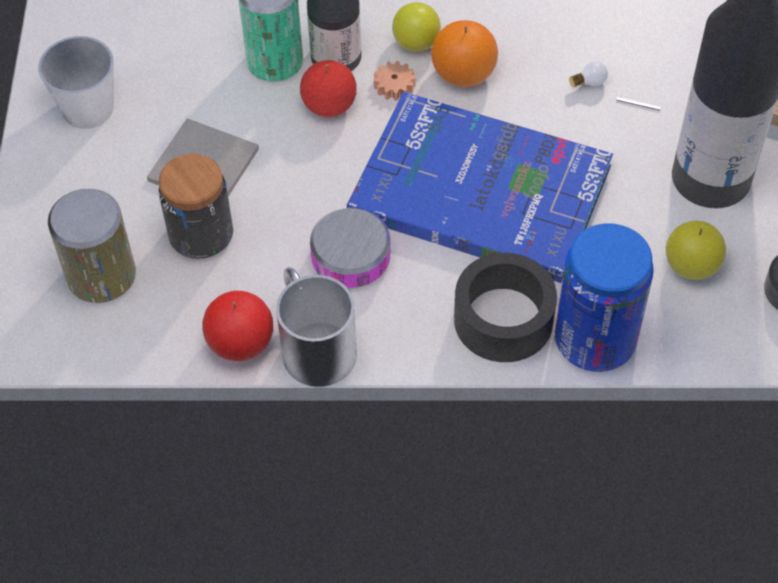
So how far away from us is the bulb @ x=590, y=75 in this picture, in meters? Answer: 1.78
Looking at this photo, what's the depth of the cup @ x=80, y=73, in meters? Answer: 1.78
How far away does the point at x=223, y=411 sit from the point where this was shot, in meters? Answer: 2.40
The can @ x=350, y=247 is less than 1 meter from camera, true? Return a boolean. Answer: false
how far apart the cup @ x=80, y=73 and the bulb @ x=590, y=75
(in meters) Answer: 0.58
How far from the book @ x=481, y=183 is the can @ x=350, y=247, in meters? Answer: 0.17
How far apart, point to point, are the point at x=733, y=197 and the point at x=362, y=269, in meters? Answer: 0.41
